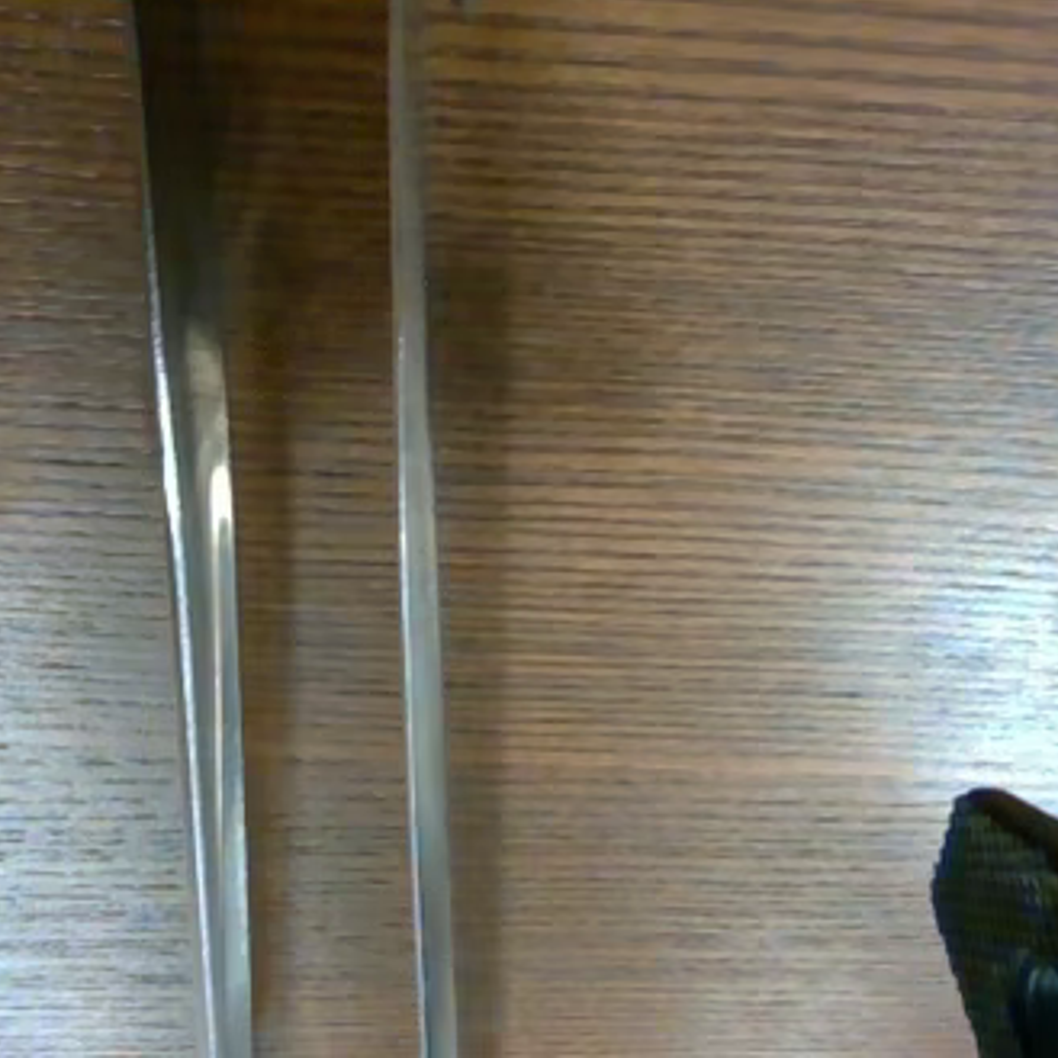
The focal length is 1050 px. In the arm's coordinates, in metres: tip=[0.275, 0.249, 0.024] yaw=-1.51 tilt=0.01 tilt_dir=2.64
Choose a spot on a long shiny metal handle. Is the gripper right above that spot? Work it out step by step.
Long shiny metal handle: pixel (181, 233)
Going straight down, the gripper lands at: (449, 628)
Offset right in the picture ≈ -0.027 m
Offset up in the picture ≈ 0.049 m
Picture right, in the arm's axes = (cos(yaw), sin(yaw)) = (cos(-1.51), sin(-1.51)) = (0.061, -0.998)
Picture up, in the arm's axes = (-sin(yaw), cos(yaw)) = (0.998, 0.061)
Move = offset right × picture right + offset up × picture up = -0.027 × (0.061, -0.998) + 0.049 × (0.998, 0.061) = (0.047, 0.030) m
Goal = tip + move = (0.275, 0.249) + (0.047, 0.030) = (0.322, 0.279) m
Length of the move = √(0.047² + 0.030²) = 0.056 m
Lined up (within 0.02 m)? 0.056 ≥ 0.02, so no
